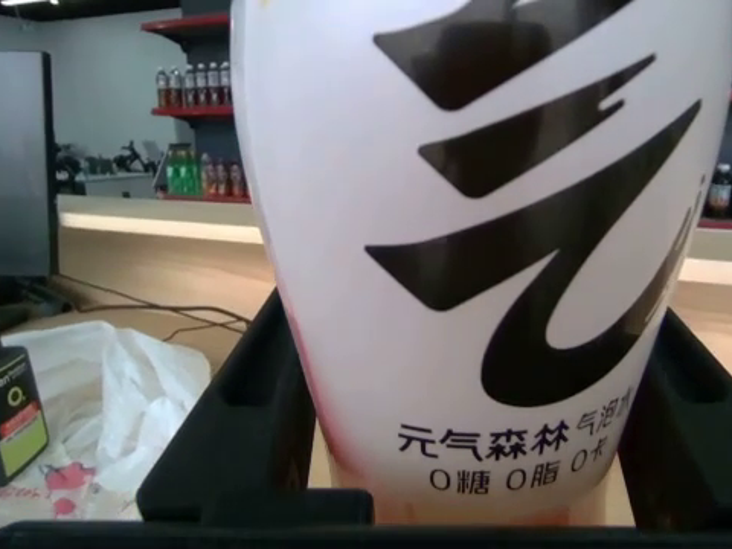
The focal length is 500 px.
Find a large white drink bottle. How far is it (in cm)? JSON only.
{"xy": [481, 134], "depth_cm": 5.2}
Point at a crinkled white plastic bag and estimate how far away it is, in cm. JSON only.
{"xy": [122, 382], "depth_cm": 44.0}
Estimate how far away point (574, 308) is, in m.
0.06
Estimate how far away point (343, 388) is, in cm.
7.5
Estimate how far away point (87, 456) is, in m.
0.43
